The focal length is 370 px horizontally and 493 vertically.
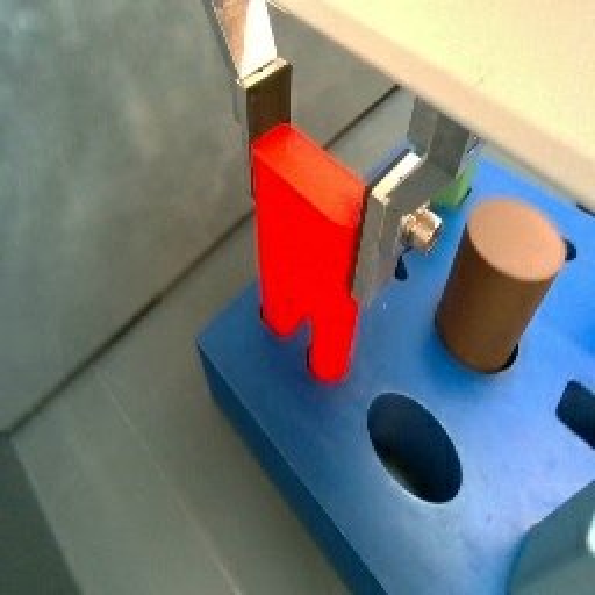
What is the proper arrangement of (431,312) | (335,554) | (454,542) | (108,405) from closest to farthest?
(454,542) < (335,554) < (431,312) < (108,405)

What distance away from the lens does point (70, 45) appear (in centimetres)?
24.3

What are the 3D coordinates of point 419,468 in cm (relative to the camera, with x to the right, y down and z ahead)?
(7.1, 6.9, 19.9)

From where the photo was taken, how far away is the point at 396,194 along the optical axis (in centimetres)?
10.3

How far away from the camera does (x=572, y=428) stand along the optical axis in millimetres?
192

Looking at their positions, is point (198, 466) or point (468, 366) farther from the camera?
point (198, 466)

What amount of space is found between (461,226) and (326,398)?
132 millimetres

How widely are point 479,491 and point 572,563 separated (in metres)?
0.049

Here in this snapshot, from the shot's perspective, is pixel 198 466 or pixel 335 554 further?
pixel 198 466

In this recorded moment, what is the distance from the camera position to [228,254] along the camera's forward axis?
0.299 metres

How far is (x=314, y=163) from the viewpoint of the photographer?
13.4 centimetres

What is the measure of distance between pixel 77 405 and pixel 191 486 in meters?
0.090

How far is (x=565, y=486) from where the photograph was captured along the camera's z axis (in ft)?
0.506

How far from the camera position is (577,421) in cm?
18.8

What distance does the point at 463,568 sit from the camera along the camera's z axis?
14.0 centimetres

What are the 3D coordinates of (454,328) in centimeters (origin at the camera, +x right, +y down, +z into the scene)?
(8.2, 1.1, 18.2)

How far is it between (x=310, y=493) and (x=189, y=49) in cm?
26.4

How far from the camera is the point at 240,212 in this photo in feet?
1.012

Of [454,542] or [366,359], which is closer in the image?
[454,542]

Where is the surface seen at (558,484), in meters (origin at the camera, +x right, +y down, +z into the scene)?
(0.115, 0.060, 0.155)

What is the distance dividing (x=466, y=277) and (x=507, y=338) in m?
0.029

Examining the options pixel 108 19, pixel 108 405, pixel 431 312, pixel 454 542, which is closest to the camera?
pixel 454 542

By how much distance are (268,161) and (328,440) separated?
0.315 ft
